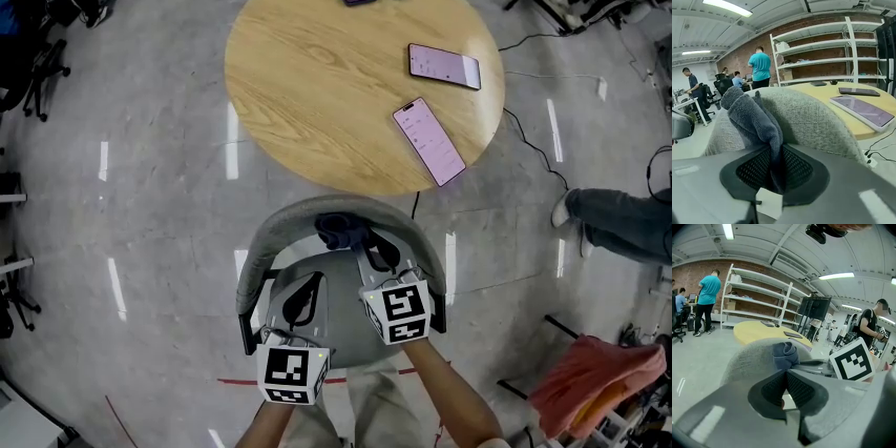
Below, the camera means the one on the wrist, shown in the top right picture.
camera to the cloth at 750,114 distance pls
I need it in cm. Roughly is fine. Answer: approximately 10 cm
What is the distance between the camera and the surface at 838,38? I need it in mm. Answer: approximately 1571 mm
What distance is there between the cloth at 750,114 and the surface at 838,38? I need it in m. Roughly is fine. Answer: approximately 2.93 m
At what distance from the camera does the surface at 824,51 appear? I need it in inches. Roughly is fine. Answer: approximately 76 in
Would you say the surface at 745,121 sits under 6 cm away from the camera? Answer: no
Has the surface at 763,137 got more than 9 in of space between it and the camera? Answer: no
